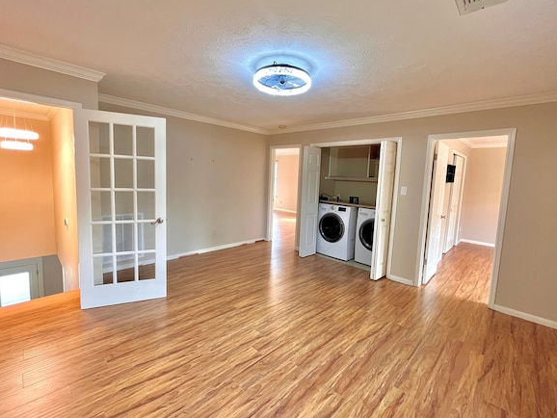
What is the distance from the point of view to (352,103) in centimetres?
328

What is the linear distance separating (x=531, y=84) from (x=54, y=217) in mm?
7154

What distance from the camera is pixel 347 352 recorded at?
7.44 feet

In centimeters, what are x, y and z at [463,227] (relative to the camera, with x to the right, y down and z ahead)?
(453, 45, 642)

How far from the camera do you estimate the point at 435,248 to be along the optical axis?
4.20 m

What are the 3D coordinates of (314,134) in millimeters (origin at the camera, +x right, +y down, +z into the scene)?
(670, -1390, 4809)

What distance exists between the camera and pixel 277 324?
2649 mm

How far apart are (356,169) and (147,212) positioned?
3.87m

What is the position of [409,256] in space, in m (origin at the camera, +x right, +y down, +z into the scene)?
(1.89, 0.68, 3.79)

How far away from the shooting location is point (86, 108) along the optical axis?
260 centimetres

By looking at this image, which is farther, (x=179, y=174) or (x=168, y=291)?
(x=179, y=174)

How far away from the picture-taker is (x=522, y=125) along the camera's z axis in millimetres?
2816

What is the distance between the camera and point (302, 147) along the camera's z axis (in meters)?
5.04

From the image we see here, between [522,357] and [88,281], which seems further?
[88,281]

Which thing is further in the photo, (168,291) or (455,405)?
(168,291)

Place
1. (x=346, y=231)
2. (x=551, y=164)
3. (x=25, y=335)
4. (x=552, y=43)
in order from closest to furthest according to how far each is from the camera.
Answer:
(x=552, y=43)
(x=25, y=335)
(x=551, y=164)
(x=346, y=231)

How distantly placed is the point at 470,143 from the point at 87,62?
7106 millimetres

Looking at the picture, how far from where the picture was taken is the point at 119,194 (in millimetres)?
3549

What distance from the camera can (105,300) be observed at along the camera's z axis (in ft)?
9.32

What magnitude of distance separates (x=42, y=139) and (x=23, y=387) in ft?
14.6

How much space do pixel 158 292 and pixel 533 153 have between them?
4.43 meters

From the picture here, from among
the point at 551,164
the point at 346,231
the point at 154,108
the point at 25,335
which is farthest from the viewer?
the point at 346,231

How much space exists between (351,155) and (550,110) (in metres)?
2.99
